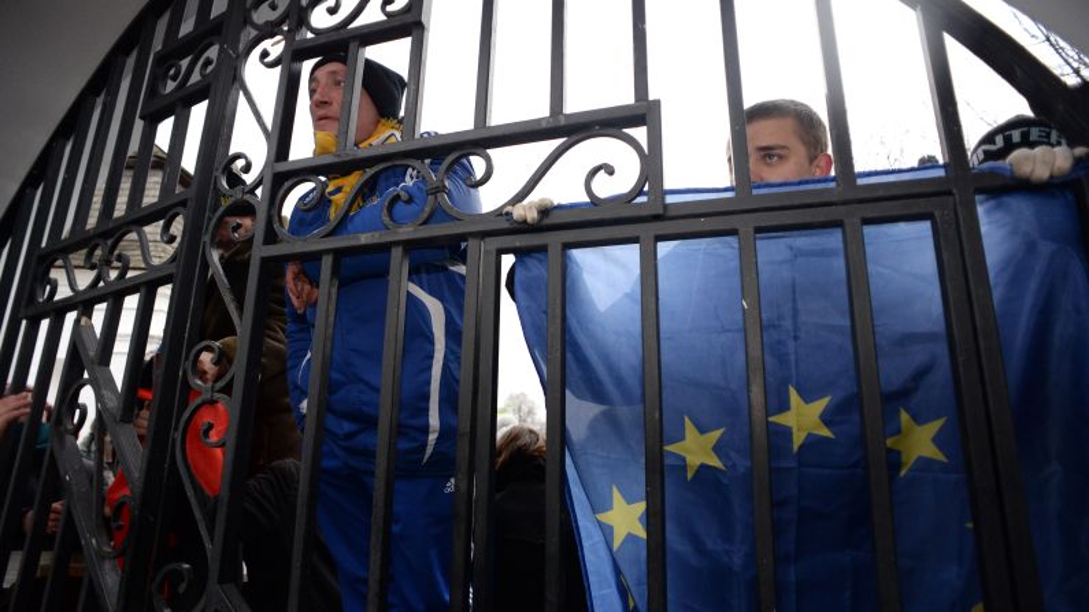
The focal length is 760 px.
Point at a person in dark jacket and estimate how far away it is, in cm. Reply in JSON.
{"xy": [274, 345], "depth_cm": 209.9}
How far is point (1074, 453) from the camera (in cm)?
114.8
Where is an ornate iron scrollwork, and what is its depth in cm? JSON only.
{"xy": [444, 175], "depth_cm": 132.5}
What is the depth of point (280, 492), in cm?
180.6
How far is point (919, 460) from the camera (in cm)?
122.8
